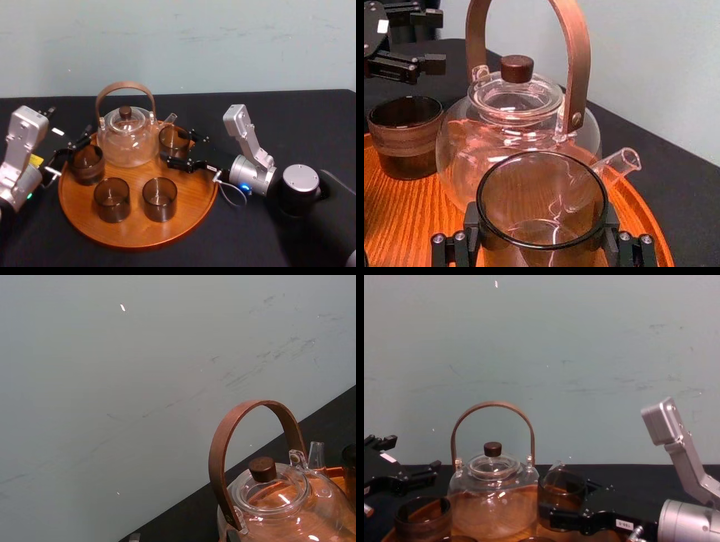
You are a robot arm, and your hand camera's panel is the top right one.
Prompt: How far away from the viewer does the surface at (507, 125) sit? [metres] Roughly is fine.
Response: About 0.23 metres.

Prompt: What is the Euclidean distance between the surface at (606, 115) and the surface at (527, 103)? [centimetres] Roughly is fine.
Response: Around 23 centimetres, point to point.

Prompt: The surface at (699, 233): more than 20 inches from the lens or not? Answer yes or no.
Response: No.

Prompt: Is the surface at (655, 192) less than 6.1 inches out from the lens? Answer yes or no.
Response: No.

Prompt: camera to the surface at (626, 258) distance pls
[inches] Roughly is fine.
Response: The camera is 6 inches from the surface at (626, 258).

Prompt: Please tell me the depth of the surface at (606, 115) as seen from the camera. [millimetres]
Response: Roughly 445 millimetres.

